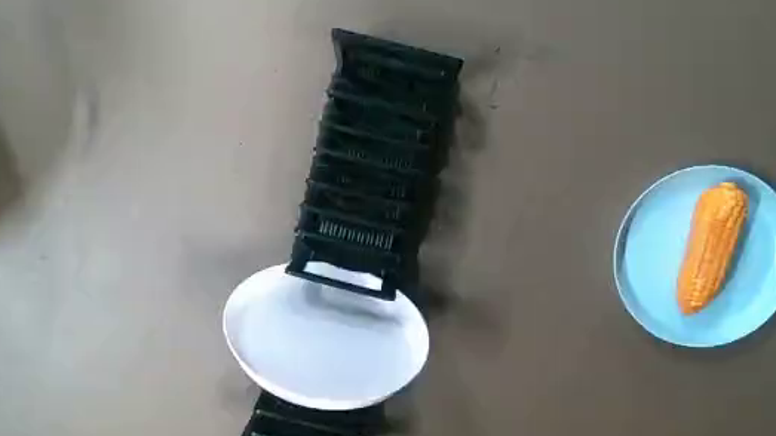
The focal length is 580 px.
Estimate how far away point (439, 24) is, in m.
0.57
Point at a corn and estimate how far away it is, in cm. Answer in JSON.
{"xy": [708, 243], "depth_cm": 55.1}
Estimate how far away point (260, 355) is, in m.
0.49
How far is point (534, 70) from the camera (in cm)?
57.5
